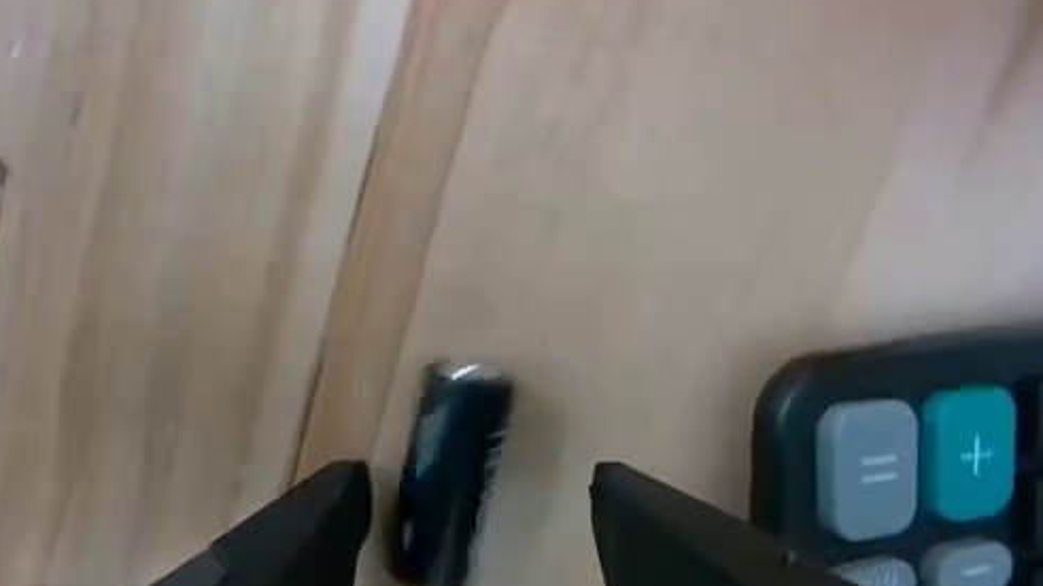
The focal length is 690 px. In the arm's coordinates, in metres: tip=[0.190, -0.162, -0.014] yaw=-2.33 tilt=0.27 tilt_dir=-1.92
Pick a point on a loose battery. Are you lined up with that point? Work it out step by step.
Loose battery: at (449, 476)
Going straight down, the gripper lands at: (484, 497)
Offset right in the picture ≈ -0.007 m
Offset up in the picture ≈ 0.006 m
Picture right, in the arm's axes = (cos(yaw), sin(yaw)) = (cos(-2.33), sin(-2.33)) = (-0.688, -0.725)
Picture up, in the arm's axes = (-sin(yaw), cos(yaw)) = (0.725, -0.688)
Move = offset right · picture right + offset up · picture up = -0.007 · (-0.688, -0.725) + 0.006 · (0.725, -0.688) = (0.009, 0.001) m
Goal = tip + move = (0.190, -0.162) + (0.009, 0.001) = (0.199, -0.161) m
Distance to move = √(0.009² + 0.001²) = 0.009 m
Lined up (within 0.02 m)? 0.009 < 0.02, so yes
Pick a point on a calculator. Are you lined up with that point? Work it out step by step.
Calculator: at (937, 478)
Going straight down, the gripper lands at: (484, 497)
Offset right in the picture ≈ 0.073 m
Offset up in the picture ≈ 0.002 m
Picture right, in the arm's axes = (cos(yaw), sin(yaw)) = (cos(-2.33), sin(-2.33)) = (-0.688, -0.725)
Picture up, in the arm's axes = (-sin(yaw), cos(yaw)) = (0.725, -0.688)
Move = offset right · picture right + offset up · picture up = 0.073 · (-0.688, -0.725) + 0.002 · (0.725, -0.688) = (-0.049, -0.054) m
Goal = tip + move = (0.190, -0.162) + (-0.049, -0.054) = (0.141, -0.216) m
Distance to move = √((-0.049)² + (-0.054)²) = 0.073 m
Lined up (within 0.02 m)? 0.073 ≥ 0.02, so no
